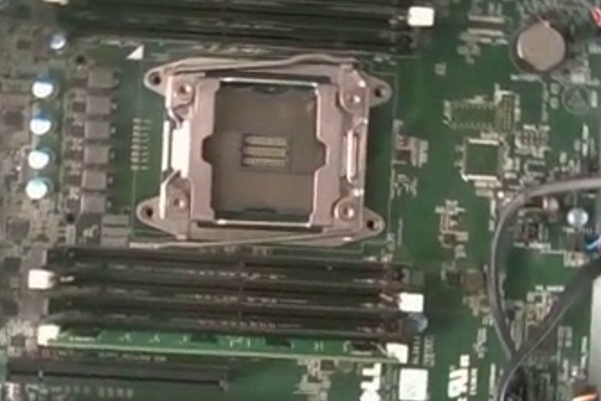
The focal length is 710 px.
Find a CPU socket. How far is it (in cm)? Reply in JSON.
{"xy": [265, 137], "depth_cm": 29.7}
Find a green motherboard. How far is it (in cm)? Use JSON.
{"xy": [65, 54], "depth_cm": 29.8}
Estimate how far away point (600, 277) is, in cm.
31.6
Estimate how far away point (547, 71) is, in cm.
30.1
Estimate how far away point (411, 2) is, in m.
0.294
